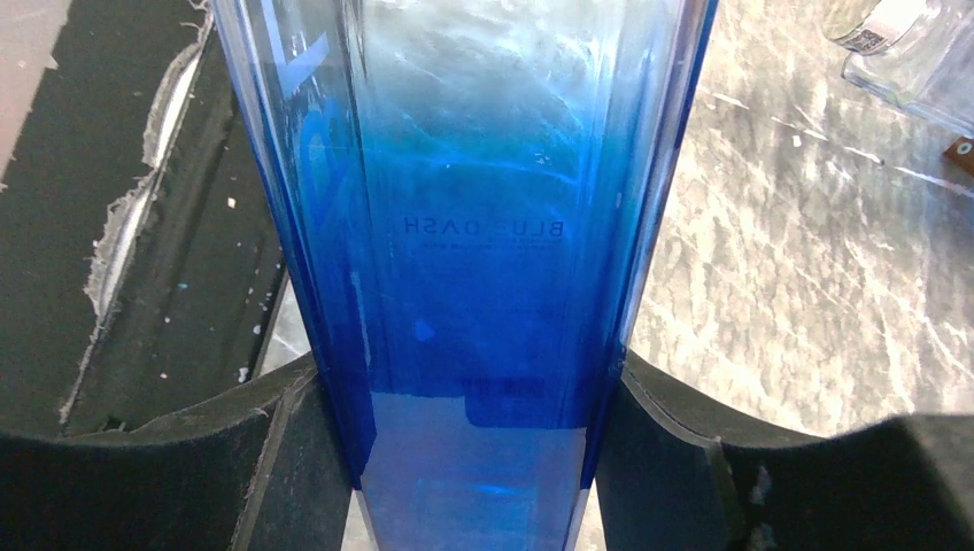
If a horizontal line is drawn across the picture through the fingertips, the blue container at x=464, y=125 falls above it.
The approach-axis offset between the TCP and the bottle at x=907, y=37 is 145 mm.
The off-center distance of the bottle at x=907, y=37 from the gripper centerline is 192 mm to the right.
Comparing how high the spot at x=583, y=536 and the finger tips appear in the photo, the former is lower.
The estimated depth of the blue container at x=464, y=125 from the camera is 65 mm.
